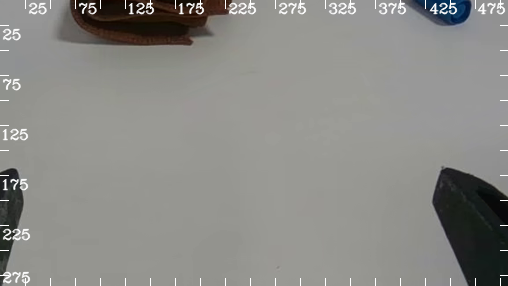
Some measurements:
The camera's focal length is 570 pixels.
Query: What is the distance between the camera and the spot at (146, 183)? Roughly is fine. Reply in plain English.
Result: The photo places the spot at (146, 183) at a depth of 25 cm.
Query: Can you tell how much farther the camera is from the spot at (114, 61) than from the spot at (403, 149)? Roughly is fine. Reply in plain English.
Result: Taking the spot at (403, 149) as the reference, the spot at (114, 61) is farther away by 5 cm.
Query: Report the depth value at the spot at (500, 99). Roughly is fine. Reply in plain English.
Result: In this image, the depth of the spot at (500, 99) is roughly 31 cm.
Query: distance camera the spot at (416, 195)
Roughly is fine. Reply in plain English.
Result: In camera coordinates, the spot at (416, 195) has a depth of 25 cm.
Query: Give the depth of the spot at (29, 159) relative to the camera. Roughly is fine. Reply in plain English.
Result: In camera coordinates, the spot at (29, 159) has a depth of 26 cm.
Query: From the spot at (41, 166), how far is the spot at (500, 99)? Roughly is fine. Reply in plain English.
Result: A string stretched from the spot at (41, 166) to the spot at (500, 99) would measure 23 cm.
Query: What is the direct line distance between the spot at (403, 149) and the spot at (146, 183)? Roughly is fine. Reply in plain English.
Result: The direct distance between the spot at (403, 149) and the spot at (146, 183) works out to 12 cm.
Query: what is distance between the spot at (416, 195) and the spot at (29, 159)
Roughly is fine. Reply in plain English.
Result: Straight-line distance, the spot at (416, 195) to the spot at (29, 159): 18 cm.
